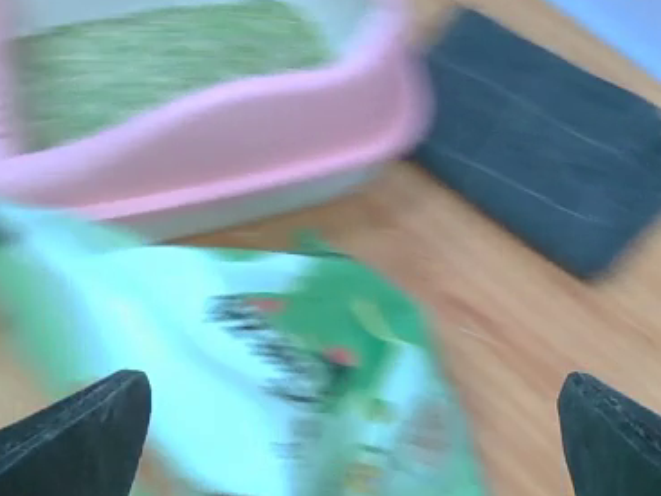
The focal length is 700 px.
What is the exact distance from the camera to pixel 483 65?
62.4 cm

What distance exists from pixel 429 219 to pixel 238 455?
345 mm

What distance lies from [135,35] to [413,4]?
0.262 metres

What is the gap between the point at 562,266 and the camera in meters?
0.548

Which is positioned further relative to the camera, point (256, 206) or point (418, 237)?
point (418, 237)

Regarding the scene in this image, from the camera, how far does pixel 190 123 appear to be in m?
0.430

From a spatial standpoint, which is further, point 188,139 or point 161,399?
point 188,139

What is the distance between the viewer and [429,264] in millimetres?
545

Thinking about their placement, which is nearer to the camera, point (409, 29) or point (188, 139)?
point (188, 139)

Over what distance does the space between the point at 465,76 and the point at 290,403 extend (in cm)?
40.7

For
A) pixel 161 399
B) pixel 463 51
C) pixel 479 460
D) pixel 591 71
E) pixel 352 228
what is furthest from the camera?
pixel 591 71

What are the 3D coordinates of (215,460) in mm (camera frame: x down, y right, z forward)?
(77, -41, 251)

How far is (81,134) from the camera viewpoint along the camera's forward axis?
0.567 meters

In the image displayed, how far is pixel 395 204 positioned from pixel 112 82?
0.255 metres

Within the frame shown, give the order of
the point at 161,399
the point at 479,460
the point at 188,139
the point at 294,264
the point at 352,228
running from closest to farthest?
the point at 161,399
the point at 294,264
the point at 188,139
the point at 479,460
the point at 352,228

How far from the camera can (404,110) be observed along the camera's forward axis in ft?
1.627

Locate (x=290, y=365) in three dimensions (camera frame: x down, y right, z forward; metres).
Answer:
(0.055, -0.018, 0.325)

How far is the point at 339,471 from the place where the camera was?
1.124 ft

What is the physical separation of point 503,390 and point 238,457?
0.948 feet

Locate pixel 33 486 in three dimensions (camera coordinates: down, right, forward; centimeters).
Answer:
(3.5, -4.4, 10.4)

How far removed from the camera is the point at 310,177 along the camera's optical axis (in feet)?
1.580

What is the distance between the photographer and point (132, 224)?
1.498 feet

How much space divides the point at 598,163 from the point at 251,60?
1.023 ft
